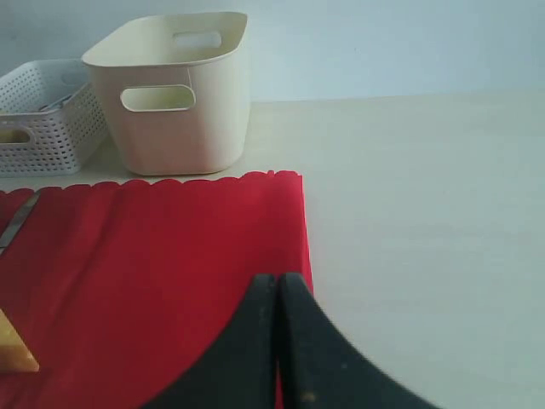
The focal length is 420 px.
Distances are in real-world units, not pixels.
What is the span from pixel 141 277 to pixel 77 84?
44.0 centimetres

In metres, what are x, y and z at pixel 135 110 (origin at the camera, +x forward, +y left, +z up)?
(0.461, 0.148, 0.085)

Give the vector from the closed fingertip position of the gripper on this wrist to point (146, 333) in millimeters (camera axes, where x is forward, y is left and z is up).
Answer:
(206, 97, -79)

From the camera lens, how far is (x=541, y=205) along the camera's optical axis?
0.43m

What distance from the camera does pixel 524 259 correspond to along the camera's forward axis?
37.4 cm

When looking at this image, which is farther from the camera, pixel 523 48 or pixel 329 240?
pixel 523 48

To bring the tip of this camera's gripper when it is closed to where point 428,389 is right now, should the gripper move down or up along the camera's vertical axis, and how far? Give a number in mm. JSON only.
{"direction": "down", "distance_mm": 100}

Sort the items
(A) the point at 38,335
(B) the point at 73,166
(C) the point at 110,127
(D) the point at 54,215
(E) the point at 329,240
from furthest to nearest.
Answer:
1. (B) the point at 73,166
2. (C) the point at 110,127
3. (D) the point at 54,215
4. (E) the point at 329,240
5. (A) the point at 38,335

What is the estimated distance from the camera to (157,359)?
30.7 cm

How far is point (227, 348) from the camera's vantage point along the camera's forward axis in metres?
0.08

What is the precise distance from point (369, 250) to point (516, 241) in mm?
136

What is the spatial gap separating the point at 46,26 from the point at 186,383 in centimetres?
73.1

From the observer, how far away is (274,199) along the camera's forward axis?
1.475 feet

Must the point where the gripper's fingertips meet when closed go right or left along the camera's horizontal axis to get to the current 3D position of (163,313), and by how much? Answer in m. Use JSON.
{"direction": "left", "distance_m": 0.088}

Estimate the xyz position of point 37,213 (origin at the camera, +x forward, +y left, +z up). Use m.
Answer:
(0.465, 0.256, -0.028)

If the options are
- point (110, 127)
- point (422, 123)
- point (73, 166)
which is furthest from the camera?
point (422, 123)

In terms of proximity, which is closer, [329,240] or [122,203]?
[329,240]

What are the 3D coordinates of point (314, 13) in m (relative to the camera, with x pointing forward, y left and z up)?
(0.618, -0.064, 0.256)

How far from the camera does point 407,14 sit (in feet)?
2.00

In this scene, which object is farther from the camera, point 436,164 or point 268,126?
point 268,126

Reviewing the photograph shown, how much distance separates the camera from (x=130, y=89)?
19.02 inches

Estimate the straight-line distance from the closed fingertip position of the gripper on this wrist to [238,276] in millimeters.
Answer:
252

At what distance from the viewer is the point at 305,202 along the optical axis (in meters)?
0.46

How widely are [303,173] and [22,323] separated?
1.048ft

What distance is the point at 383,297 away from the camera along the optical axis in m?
0.35

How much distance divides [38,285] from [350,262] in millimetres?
279

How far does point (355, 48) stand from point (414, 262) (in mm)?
386
